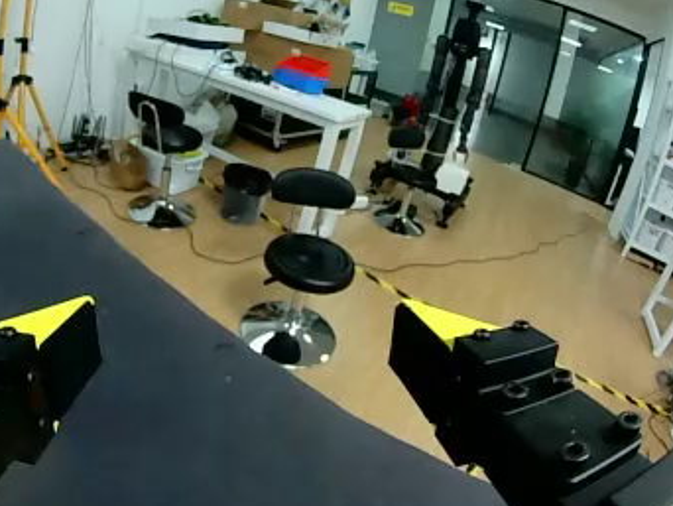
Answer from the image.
**Question:** Let me know the depth of the spot at (14, 48). Answer in metres.
**Answer:** 1.53 metres

**Question:** Need depth of the spot at (555, 178) from the camera. Answer in metres.
**Answer:** 5.04 metres

**Question:** If I'm looking through this camera, how far away is the spot at (266, 235) (metres)?
**Answer:** 2.19 metres

